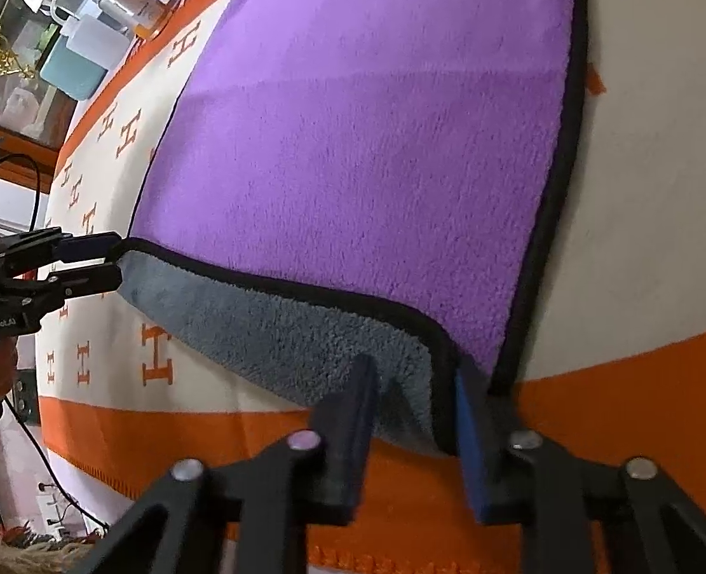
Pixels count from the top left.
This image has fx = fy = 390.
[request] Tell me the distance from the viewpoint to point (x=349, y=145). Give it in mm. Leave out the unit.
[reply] 166
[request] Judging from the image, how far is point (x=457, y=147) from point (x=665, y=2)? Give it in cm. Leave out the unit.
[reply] 12.9
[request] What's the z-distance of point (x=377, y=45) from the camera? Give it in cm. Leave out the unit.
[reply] 16.7
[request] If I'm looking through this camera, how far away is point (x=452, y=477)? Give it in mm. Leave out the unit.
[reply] 128
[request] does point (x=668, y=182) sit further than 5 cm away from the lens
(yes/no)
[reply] Yes.
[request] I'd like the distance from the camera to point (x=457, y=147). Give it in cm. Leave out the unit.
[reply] 13.8
